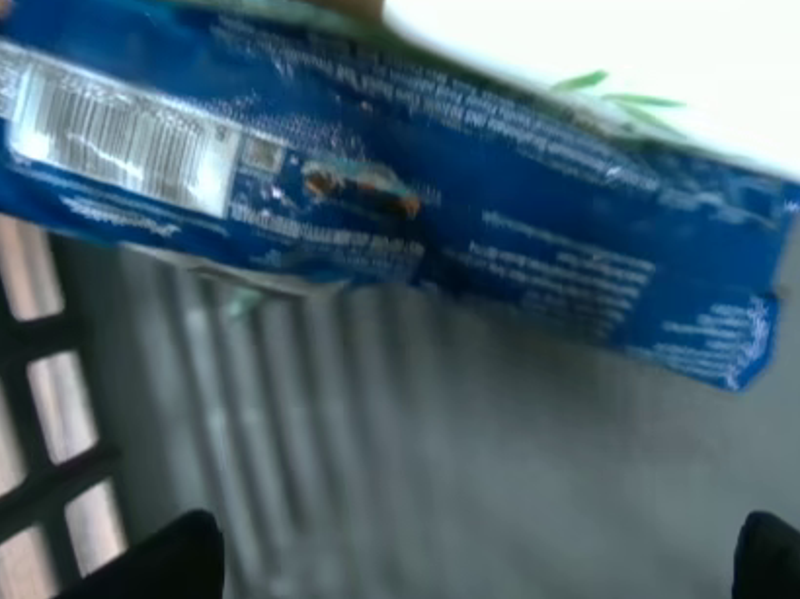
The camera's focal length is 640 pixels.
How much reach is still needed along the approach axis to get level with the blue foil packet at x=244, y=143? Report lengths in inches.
approximately 1.8 inches
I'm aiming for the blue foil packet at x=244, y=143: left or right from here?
left
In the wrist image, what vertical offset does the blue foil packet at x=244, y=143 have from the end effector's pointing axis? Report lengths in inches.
2.0 inches up
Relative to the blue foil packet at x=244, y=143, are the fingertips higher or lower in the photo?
lower
